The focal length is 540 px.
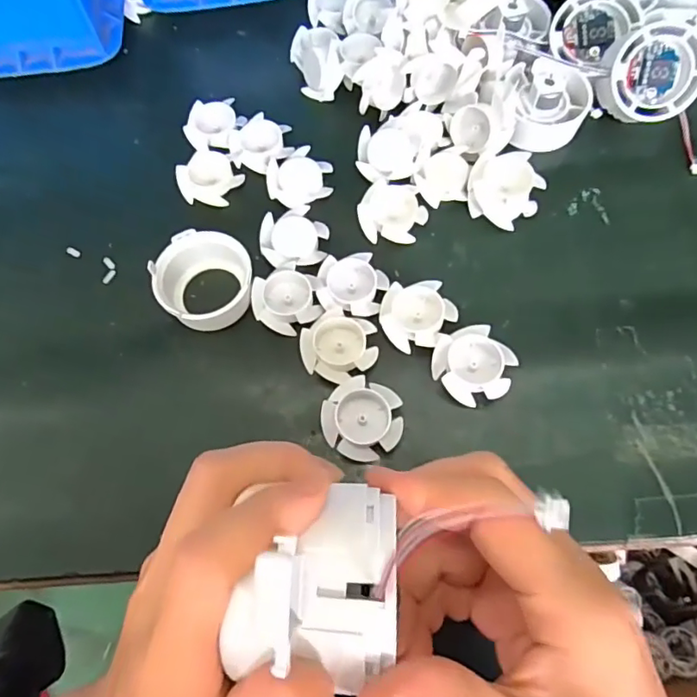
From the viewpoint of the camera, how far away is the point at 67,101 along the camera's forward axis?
363 mm

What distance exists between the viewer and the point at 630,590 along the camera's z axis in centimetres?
79.0

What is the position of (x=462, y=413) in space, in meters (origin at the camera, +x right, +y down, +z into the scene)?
(0.059, 0.033, 0.289)

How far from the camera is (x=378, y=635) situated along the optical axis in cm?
15.0

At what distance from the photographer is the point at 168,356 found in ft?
0.975

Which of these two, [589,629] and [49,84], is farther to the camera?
[49,84]

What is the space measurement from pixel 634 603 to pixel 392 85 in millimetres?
774

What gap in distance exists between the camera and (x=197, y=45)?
1.263ft

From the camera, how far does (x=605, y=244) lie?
32.2cm

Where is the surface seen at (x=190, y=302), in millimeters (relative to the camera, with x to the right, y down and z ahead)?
(-94, -28, 312)

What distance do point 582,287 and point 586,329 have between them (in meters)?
0.027

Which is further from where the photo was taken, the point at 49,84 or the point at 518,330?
the point at 49,84

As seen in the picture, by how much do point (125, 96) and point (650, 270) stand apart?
1.187 feet

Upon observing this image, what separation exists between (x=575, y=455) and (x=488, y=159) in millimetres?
170

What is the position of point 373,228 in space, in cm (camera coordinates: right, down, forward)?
(1.5, -7.3, 32.2)

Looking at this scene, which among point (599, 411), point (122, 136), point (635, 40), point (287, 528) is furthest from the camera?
point (122, 136)

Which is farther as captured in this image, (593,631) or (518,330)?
(518,330)

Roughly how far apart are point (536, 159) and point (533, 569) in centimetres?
26.6

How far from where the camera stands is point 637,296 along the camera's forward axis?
12.21 inches

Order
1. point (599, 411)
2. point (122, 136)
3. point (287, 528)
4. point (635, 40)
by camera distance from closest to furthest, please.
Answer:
point (287, 528)
point (599, 411)
point (635, 40)
point (122, 136)

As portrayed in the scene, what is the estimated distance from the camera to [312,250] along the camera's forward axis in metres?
0.315

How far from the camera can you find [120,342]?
300 millimetres

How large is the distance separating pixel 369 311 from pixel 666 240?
7.07 inches
